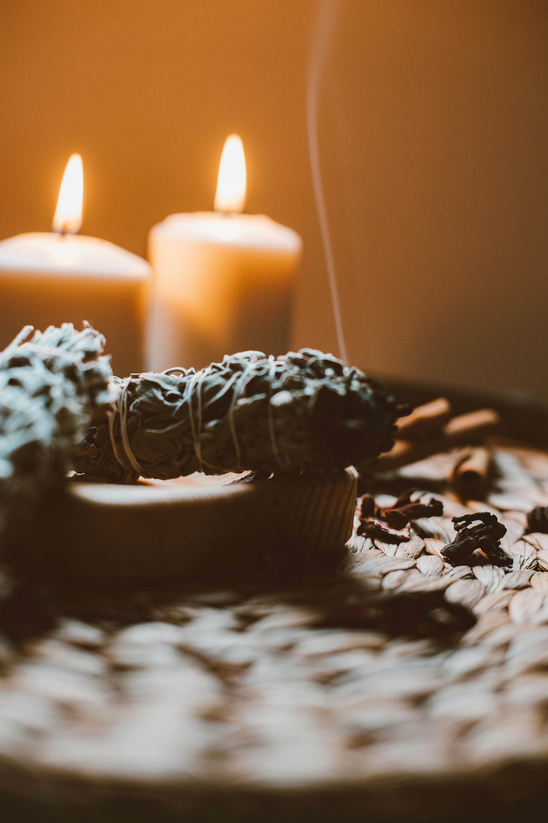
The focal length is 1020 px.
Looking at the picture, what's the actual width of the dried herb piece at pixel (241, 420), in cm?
Something like 4 cm.
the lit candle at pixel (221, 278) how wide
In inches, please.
2 in, roughly.
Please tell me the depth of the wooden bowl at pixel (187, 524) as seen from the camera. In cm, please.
It's 31 cm away.
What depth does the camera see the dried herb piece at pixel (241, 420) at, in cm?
About 32 cm.
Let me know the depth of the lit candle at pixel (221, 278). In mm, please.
Maybe 399 mm.
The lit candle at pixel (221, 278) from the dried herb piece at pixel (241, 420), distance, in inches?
I get 4 in.
